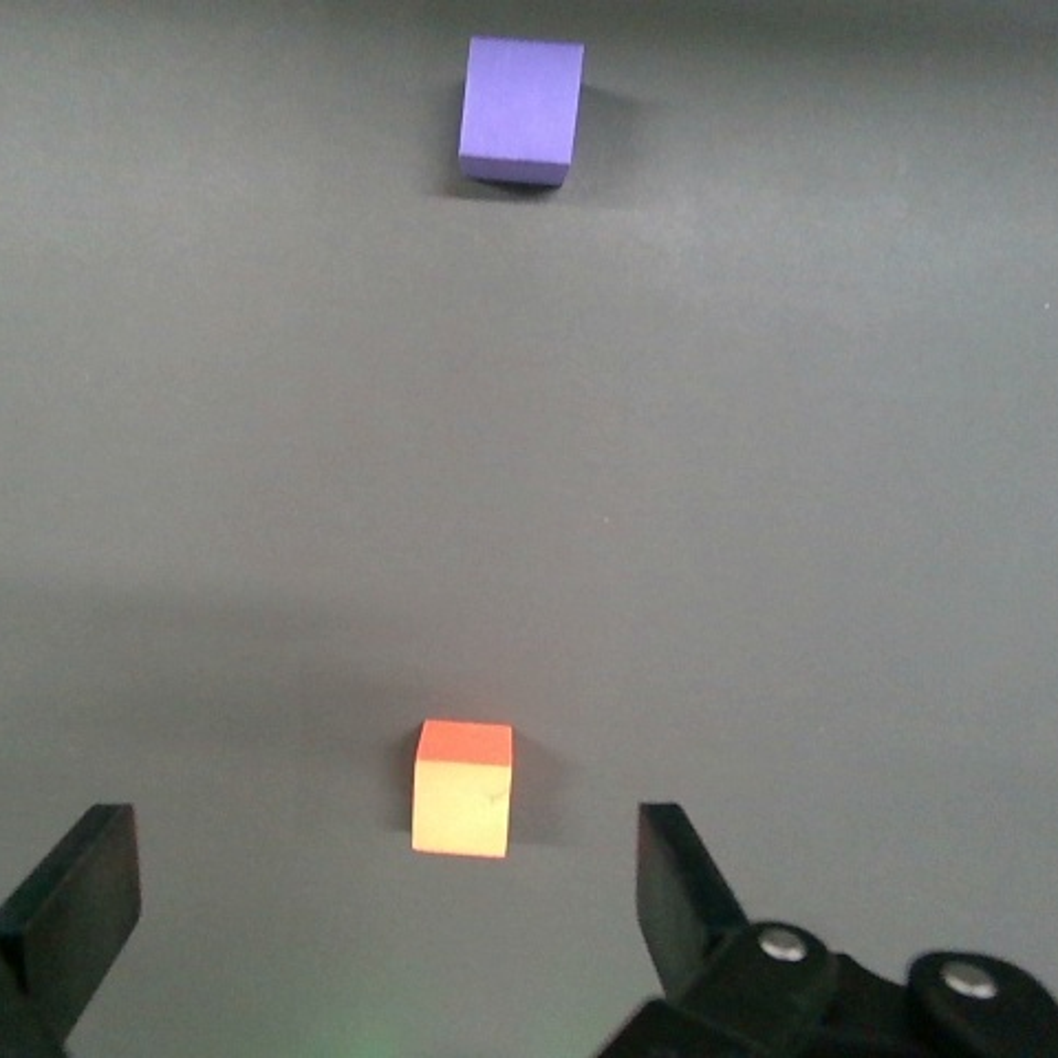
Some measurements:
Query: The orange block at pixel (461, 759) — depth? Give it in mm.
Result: about 535 mm
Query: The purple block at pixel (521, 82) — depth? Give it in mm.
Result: about 450 mm
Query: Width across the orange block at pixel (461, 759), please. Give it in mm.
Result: about 59 mm
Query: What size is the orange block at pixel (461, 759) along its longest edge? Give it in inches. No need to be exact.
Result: about 3 in
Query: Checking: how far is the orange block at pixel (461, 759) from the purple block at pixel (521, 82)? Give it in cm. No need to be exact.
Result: about 39 cm
